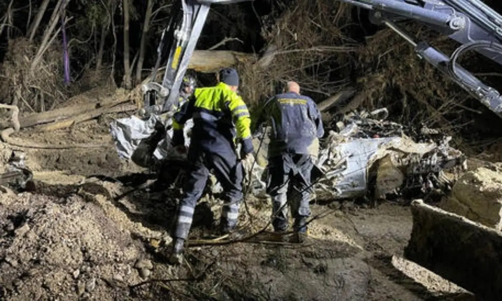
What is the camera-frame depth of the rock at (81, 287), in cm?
325.4
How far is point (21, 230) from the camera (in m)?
3.646
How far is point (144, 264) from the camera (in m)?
3.752
